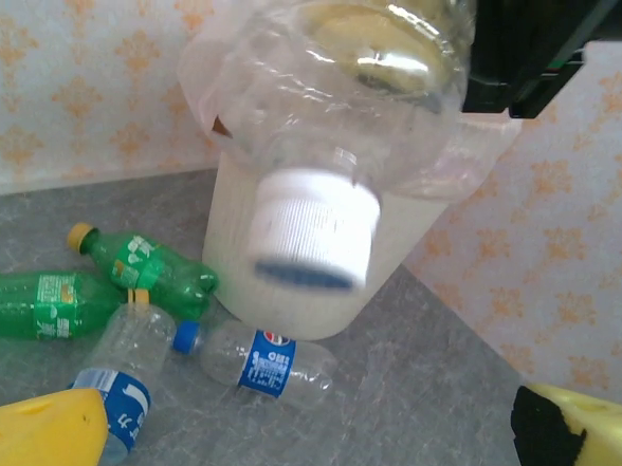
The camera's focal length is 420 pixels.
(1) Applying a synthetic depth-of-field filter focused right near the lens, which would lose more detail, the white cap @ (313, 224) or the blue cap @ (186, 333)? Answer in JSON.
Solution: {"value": "the blue cap"}
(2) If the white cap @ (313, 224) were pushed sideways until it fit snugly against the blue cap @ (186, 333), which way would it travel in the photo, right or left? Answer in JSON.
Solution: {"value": "left"}
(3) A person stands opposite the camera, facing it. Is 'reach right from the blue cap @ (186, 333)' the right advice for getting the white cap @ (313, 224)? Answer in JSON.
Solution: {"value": "no"}
